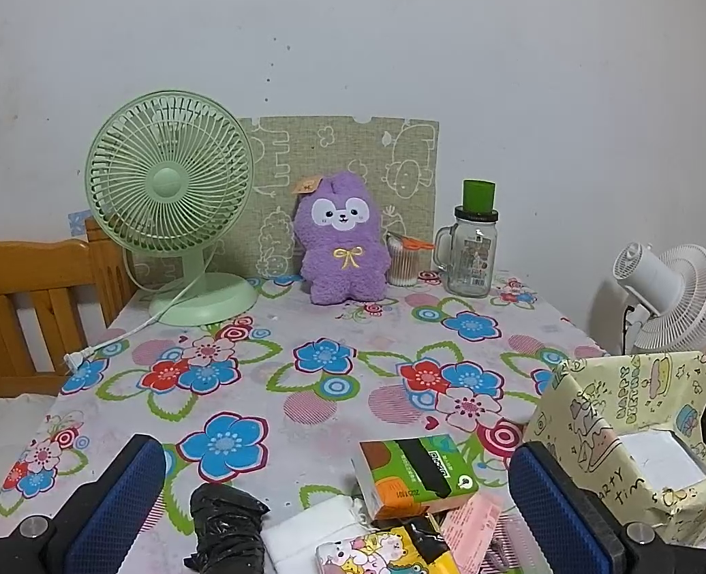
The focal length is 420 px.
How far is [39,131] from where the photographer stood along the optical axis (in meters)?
0.573

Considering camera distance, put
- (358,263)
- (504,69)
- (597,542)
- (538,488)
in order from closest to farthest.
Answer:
(597,542), (538,488), (358,263), (504,69)

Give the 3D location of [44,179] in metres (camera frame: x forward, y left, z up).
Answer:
(0.606, 0.564, 0.212)

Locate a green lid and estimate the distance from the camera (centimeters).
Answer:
[479,197], 62.5 centimeters

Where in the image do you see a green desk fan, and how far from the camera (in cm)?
[170, 197], 45.8 cm

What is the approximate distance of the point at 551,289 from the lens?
0.866m

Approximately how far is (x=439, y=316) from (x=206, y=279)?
35.6cm

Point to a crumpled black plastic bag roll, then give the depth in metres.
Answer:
[227,552], 0.213 metres

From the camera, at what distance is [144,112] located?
424mm

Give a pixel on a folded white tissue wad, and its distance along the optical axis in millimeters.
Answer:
(304, 559), 222 millimeters

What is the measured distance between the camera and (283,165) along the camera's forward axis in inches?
27.23

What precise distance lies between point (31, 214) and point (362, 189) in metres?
0.628

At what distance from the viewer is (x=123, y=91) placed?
588 mm

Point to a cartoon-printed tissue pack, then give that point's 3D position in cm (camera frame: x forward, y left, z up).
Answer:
(384, 572), at (19.1, -1.9, -15.5)

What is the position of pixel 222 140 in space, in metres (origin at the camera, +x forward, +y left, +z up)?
(0.468, 0.155, 0.178)

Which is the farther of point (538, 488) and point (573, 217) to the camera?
point (573, 217)

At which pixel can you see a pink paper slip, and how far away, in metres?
(468,532), 0.244 metres

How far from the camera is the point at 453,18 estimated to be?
2.088 feet

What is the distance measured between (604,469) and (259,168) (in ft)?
2.139

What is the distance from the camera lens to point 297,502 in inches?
11.42

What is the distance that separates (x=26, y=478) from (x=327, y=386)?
0.326 metres

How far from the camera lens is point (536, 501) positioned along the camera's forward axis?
89mm

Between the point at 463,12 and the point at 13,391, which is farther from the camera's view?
the point at 13,391
